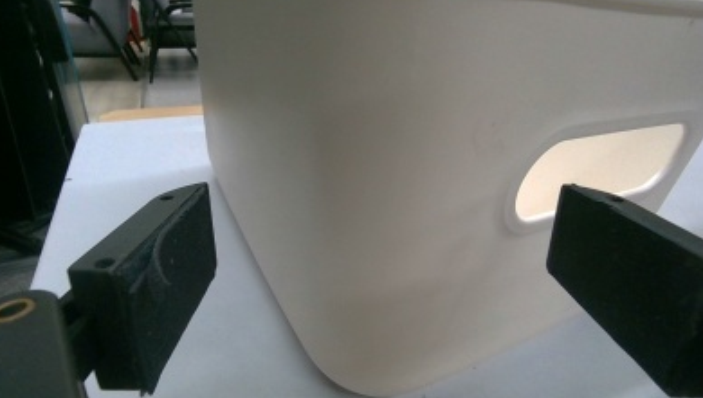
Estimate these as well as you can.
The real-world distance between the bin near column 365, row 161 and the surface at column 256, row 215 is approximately 0.096m.
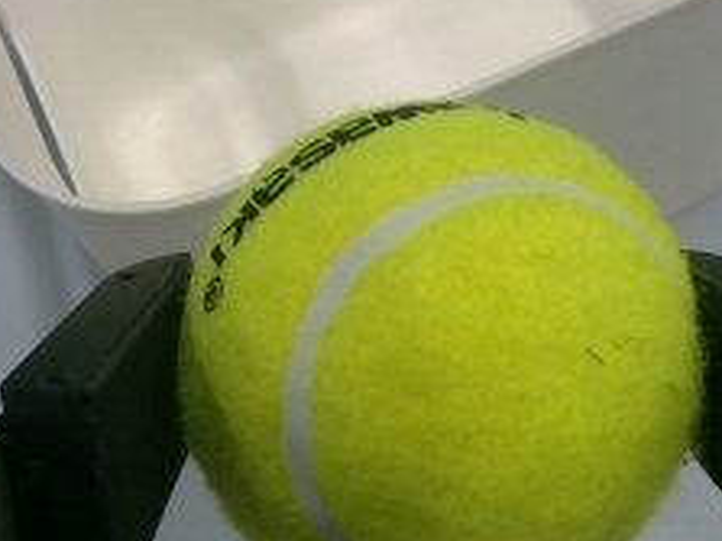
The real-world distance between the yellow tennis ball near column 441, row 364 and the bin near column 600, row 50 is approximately 0.099m.
